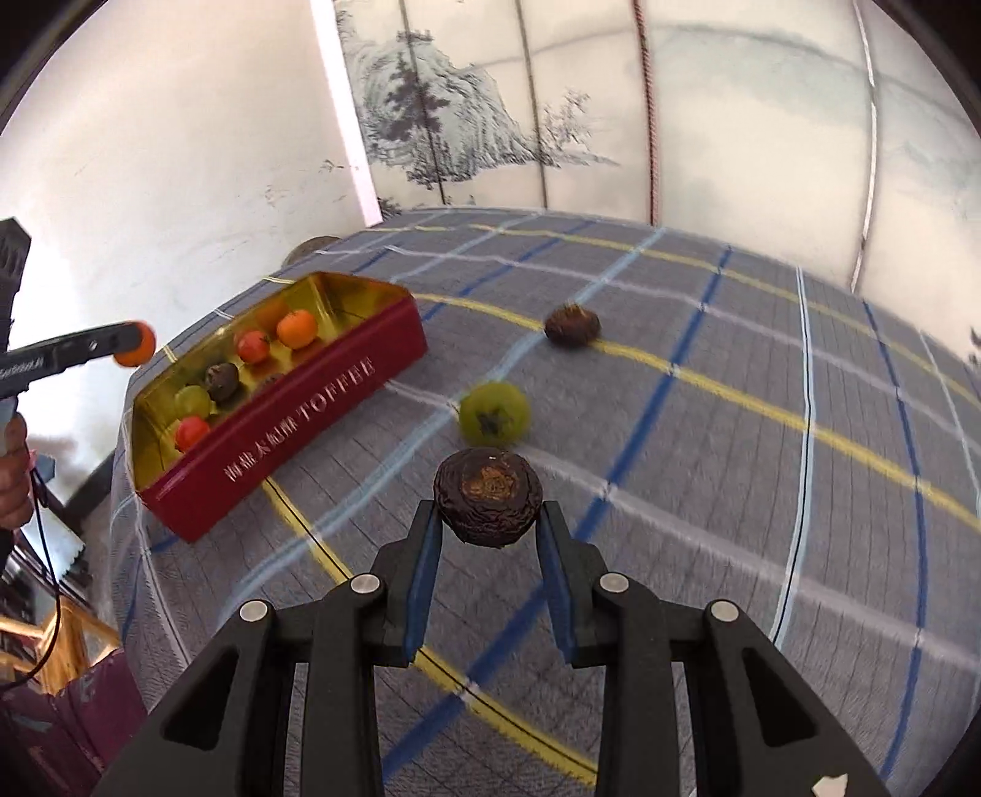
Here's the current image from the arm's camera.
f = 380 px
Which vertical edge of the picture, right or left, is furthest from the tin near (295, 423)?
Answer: right
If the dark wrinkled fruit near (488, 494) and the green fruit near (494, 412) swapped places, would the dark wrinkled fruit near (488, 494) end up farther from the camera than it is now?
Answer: yes
